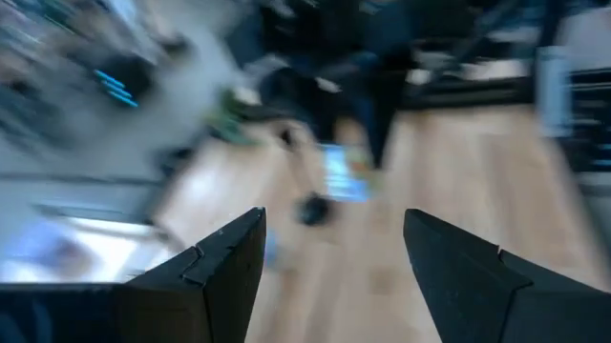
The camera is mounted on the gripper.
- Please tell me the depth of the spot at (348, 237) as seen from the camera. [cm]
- 49.6 centimeters.
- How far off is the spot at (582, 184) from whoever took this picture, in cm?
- About 45.6 centimeters.
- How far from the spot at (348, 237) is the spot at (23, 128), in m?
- It's about 3.826 meters.
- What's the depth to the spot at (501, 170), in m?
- The spot at (501, 170) sits about 0.515 meters away.
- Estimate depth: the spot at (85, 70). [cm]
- It's about 317.6 centimeters away.
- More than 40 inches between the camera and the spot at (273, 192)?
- no
